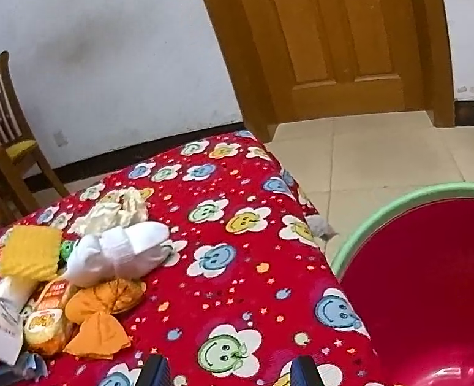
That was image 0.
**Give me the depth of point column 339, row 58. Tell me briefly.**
It's roughly 1.71 m from the lens.

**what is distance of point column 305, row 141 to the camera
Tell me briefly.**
Roughly 1.72 m.

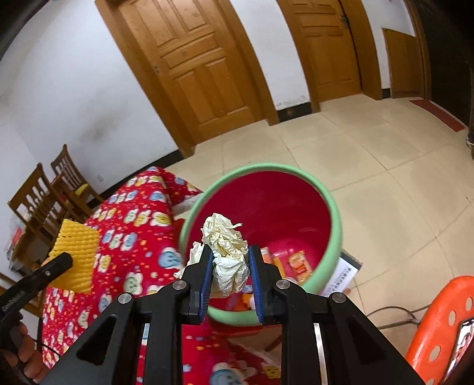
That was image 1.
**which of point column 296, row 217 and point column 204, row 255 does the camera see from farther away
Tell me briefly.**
point column 296, row 217

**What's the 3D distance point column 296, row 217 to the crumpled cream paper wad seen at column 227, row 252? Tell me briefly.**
Somewhere around 0.27 m.

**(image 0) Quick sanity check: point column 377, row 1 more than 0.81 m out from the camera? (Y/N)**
Y

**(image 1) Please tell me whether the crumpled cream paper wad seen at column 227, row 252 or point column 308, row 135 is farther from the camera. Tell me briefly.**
Point column 308, row 135 is deeper.

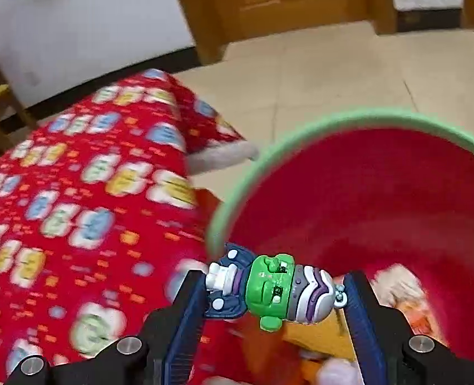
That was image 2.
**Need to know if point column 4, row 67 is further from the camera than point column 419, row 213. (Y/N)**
Y

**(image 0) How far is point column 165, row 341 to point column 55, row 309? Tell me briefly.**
They're about 0.10 m apart.

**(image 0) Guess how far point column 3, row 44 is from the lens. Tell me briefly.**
Around 1.77 m.

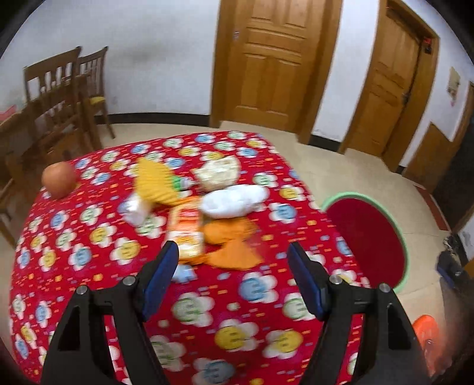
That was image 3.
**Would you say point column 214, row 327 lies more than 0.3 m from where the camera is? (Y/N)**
N

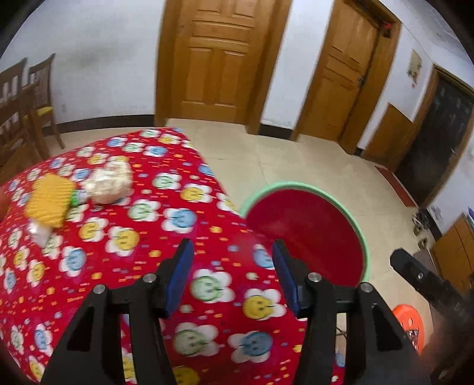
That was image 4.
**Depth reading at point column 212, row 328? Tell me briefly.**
Depth: 0.13 m.

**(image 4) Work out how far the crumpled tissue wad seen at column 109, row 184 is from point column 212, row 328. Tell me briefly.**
They're about 0.19 m apart.

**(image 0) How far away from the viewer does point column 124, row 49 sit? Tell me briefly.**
1.71 m.

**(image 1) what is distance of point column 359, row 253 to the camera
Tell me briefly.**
Somewhere near 0.59 m.

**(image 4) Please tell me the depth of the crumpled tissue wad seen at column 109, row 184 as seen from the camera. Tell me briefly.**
0.17 m or so.

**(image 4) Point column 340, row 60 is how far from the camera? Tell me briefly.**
It's roughly 1.29 m from the lens.

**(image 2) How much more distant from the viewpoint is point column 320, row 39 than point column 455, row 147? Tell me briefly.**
Depth difference is 1.31 m.

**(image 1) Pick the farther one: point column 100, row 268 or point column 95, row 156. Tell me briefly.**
Point column 95, row 156 is the farther one.

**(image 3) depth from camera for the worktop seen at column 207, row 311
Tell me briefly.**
Estimated at 0.15 m.

